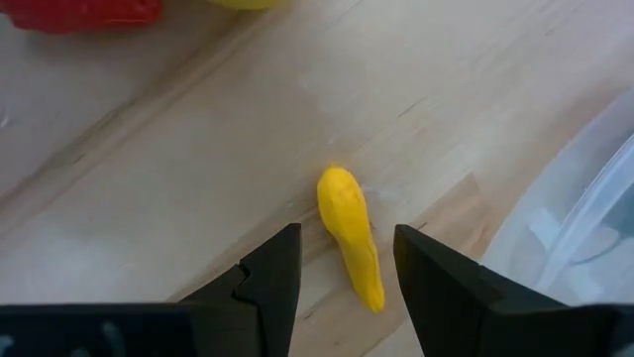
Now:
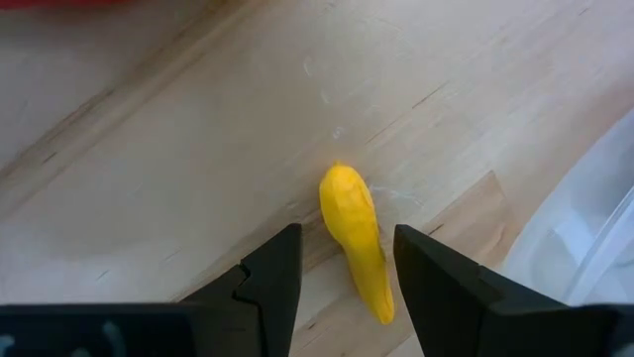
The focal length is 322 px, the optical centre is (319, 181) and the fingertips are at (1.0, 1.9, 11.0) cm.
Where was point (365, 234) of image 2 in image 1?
[358, 231]
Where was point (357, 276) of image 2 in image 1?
[350, 268]
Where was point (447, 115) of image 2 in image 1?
[430, 122]
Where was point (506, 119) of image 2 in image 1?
[482, 127]
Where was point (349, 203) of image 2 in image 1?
[343, 202]
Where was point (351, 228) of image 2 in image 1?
[345, 225]
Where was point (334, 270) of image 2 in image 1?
[329, 263]
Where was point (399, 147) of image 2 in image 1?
[387, 151]
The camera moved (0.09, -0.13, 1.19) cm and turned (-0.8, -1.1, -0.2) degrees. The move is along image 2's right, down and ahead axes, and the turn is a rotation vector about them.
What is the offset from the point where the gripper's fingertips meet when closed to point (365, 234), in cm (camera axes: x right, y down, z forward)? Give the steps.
In image 1: (358, 231)
Lens distortion: small
Corrected for the turn = (358, 231) rotated by (0.8, 1.1, 0.2) degrees = (364, 227)
Disparity in y = 227 − 234 = -7 px, too small to triangulate
Depth ≈ 10.2 cm
Right of the camera = (x − centre x) × depth ÷ focal length = (365 − 319) × 10.2 ÷ 322 = 1.5 cm
Down from the camera = (y − centre y) × depth ÷ focal length = (234 − 181) × 10.2 ÷ 322 = 1.7 cm
Offset = (right, down, depth) − fingertips = (1.5, 1.7, 10.2) − (1.0, 1.9, 11.0) = (0.5, -0.2, -0.8) cm
Between the fingers? yes
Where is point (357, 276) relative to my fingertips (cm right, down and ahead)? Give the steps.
In image 1: (350, 268)
Lens distortion: small
Corrected for the turn = (350, 268) rotated by (0.8, 1.1, 0.2) degrees = (356, 263)
Disparity in y = 263 − 276 = -13 px
Pixels from centre = 263 − 181 = 82 px
Depth = (focal length × move down − pixels from centre × move ahead) ÷ disparity = (322 × (-0.13) − 82 × 1.19) ÷ (-13) = (-41.86 − 97.58) ÷ (-13) = -139.44 ÷ (-13) = 10.7 cm
Right of the camera = (x − centre x) × depth ÷ focal length = (357 − 319) × 10.7 ÷ 322 = 1.3 cm
Down from the camera = (y − centre y) × depth ÷ focal length = (276 − 181) × 10.7 ÷ 322 = 3.2 cm
Offset = (right, down, depth) − fingertips = (1.3, 3.2, 10.7) − (1.0, 1.9, 11.0) = (0.3, 1.3, -0.3) cm
Between the fingers? maybe
